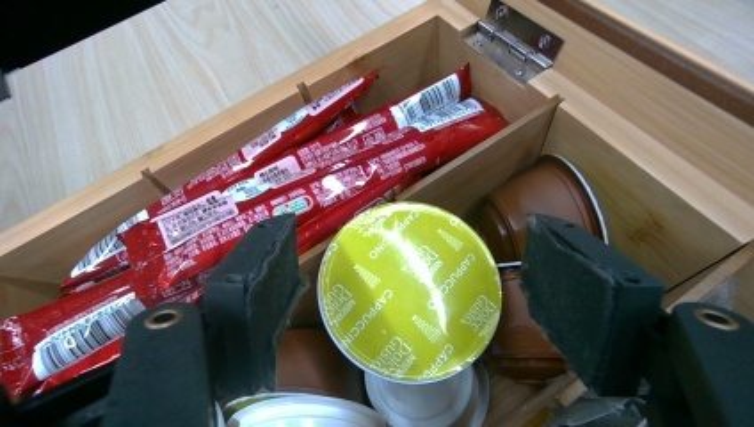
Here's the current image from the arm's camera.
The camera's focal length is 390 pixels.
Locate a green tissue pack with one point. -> not in frame
